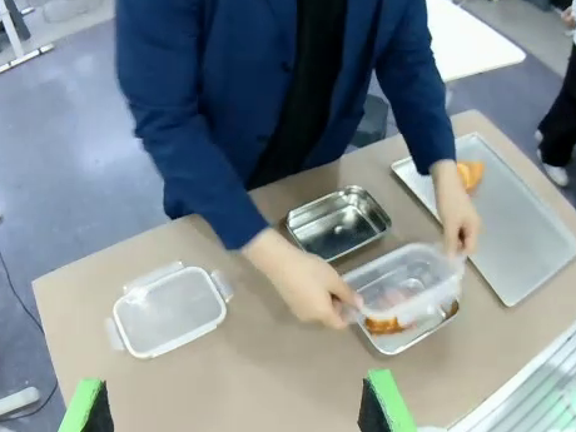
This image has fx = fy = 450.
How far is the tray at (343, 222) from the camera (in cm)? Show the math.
Physical size ≈ 11.7 cm
Opposite edges: (325, 197), (351, 251)
Size in the image = √((351 - 325)² + (251 - 197)²) = 60 px
Distance = focal length · physical size / size in the image = 450 · 11.7 / 60 = 87.8 cm
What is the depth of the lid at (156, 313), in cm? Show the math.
Physical size ≈ 21.1 cm
Opposite edges: (118, 333), (223, 281)
Size in the image = √((223 - 118)² + (333 - 281)²) = 117 px
Distance = focal length · physical size / size in the image = 450 · 21.1 / 117 = 81.2 cm
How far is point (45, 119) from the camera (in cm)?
247.5
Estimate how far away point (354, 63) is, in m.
0.706
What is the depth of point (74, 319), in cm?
79.6
